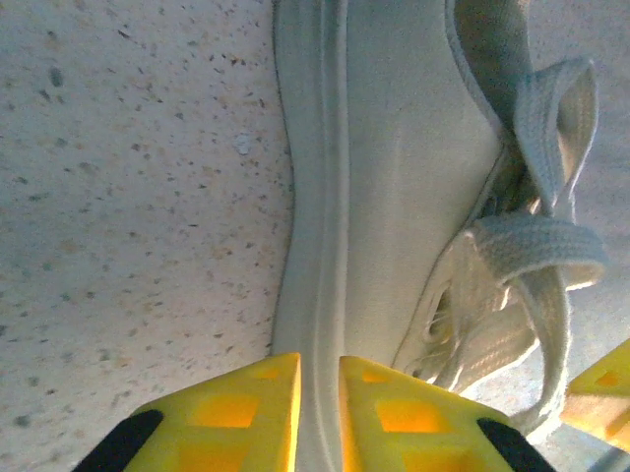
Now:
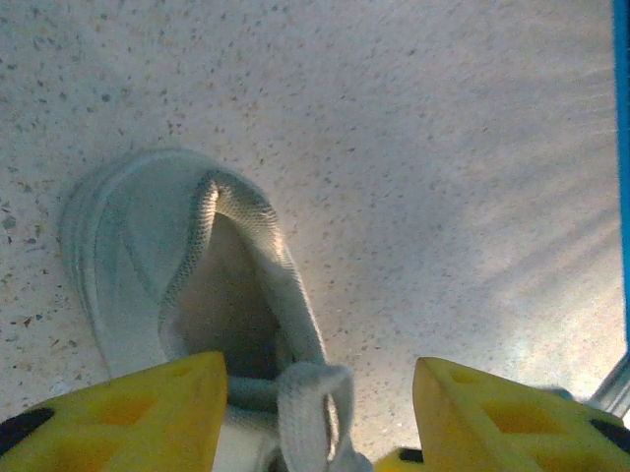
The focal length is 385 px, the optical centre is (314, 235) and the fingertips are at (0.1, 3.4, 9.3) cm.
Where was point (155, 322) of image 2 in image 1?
out of view
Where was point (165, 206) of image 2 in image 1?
out of view
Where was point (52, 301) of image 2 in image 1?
[256, 54]
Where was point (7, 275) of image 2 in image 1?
[230, 10]
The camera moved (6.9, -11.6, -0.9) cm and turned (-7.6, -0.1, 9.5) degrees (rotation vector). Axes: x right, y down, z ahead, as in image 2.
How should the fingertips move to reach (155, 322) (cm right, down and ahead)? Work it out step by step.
In image 1: out of view, so can't triangulate
Depth by eye ≈ 10.7 cm
Right of the camera = (x − centre x) × depth / focal length = (155 − 314) × 10.7 / 385 = -4.4 cm
Down from the camera = (y − centre y) × depth / focal length = (322 − 235) × 10.7 / 385 = 2.4 cm
Offset = (right, down, depth) − fingertips = (-4.4, 2.4, 10.7) − (0.1, 3.4, 9.3) = (-4.5, -1.0, 1.4) cm
Would closing now pinch that exact spot? no
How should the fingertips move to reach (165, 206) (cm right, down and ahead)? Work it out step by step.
In image 1: out of view, so can't triangulate
Depth by eye ≈ 10.2 cm
Right of the camera = (x − centre x) × depth / focal length = (165 − 314) × 10.2 / 385 = -3.9 cm
Down from the camera = (y − centre y) × depth / focal length = (206 − 235) × 10.2 / 385 = -0.8 cm
Offset = (right, down, depth) − fingertips = (-3.9, -0.8, 10.2) − (0.1, 3.4, 9.3) = (-4.0, -4.2, 0.9) cm
Would closing now pinch that exact spot? no
